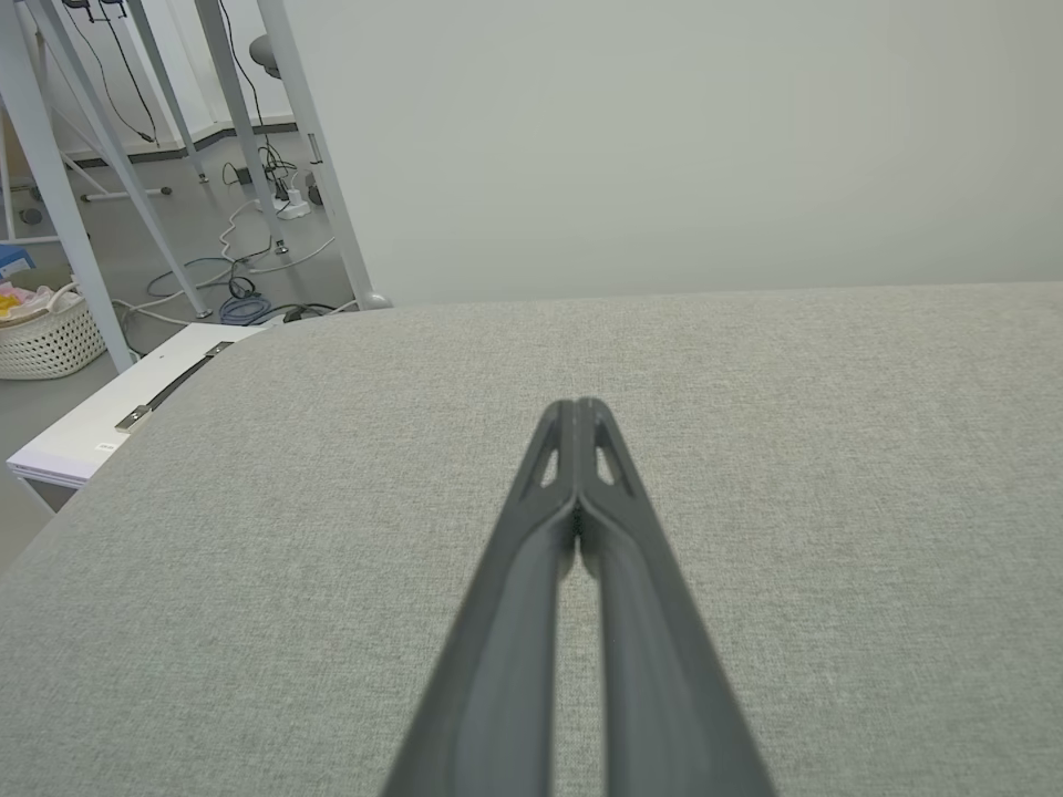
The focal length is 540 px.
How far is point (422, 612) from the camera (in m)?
0.24
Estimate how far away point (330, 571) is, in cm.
26.6
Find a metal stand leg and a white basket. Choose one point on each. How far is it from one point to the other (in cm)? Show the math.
Metal stand leg: at (74, 79), depth ~ 101.9 cm
White basket: at (40, 344), depth ~ 109.4 cm
Gap across the image ~ 54.1 cm
Depth gap = 109.4 - 101.9 = 7.5 cm
Total distance = sqrt(gap across the image**2 + depth gap**2) = sqrt(54.1**2 + 7.5**2) = 54.6 cm
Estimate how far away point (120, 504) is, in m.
0.33
